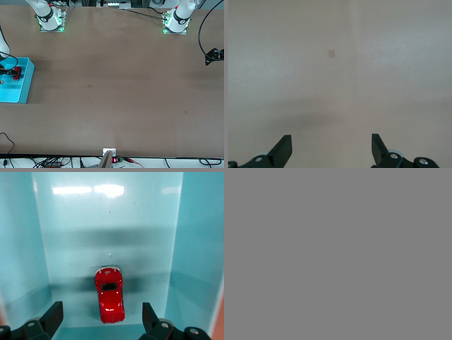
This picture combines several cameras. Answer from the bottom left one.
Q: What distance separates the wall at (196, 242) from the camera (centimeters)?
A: 18.4
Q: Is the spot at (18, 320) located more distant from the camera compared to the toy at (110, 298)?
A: No.
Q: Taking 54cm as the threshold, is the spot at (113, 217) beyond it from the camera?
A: No.
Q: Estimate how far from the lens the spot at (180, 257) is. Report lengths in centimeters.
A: 21.9
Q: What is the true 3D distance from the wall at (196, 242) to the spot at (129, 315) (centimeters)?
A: 18.9
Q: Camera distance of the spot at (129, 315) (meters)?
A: 0.279
